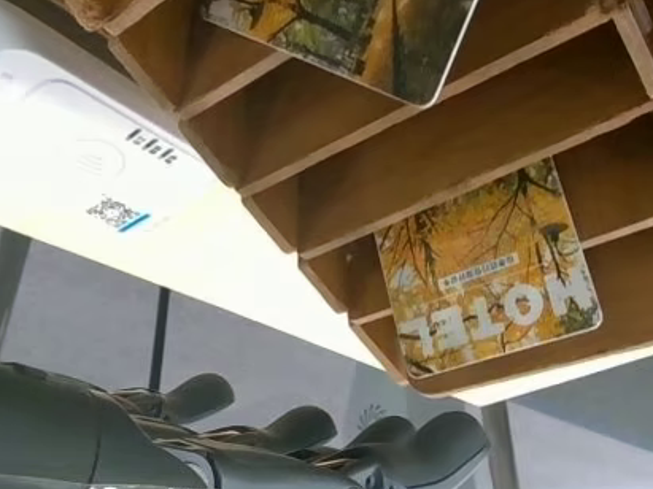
1. For the white flat card reader at x=42, y=129 and pixel x=585, y=165, which is farther from the camera?
the white flat card reader at x=42, y=129
2. For the log: distance between pixel x=118, y=373 and the white flat card reader at x=42, y=129 in centimetres?
235.9 cm
3. Need depth of pixel x=445, y=46 from the camera. (Unit: centimetres)
12.4 cm
4. Out of pixel x=118, y=373 and pixel x=440, y=54, which is closer in?
pixel x=440, y=54
5. what is distance between pixel x=274, y=111 and pixel x=502, y=321
(Unit: centimetres)
8.2 cm
6. Can you tell how far pixel x=502, y=321 is from the camera in centimetres?
17.8 cm
7. How far away from the viewer does pixel x=531, y=34 sit in centimetres?
14.6 cm
